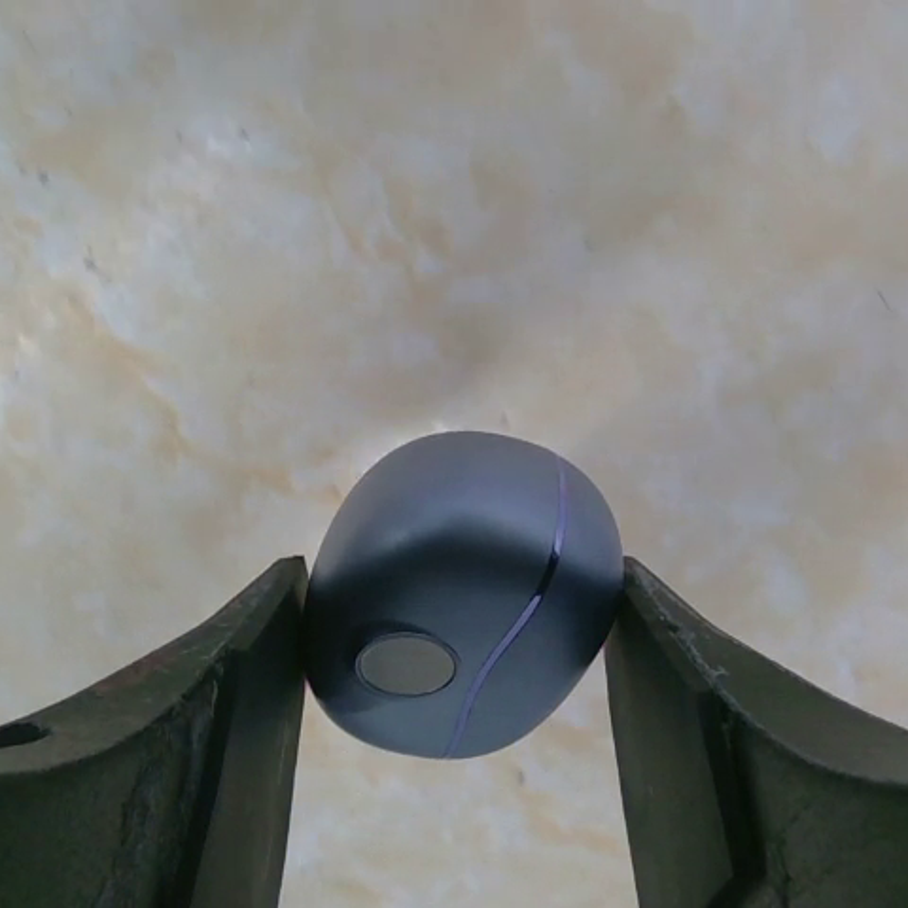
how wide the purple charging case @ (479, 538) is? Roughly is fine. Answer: About 47 millimetres
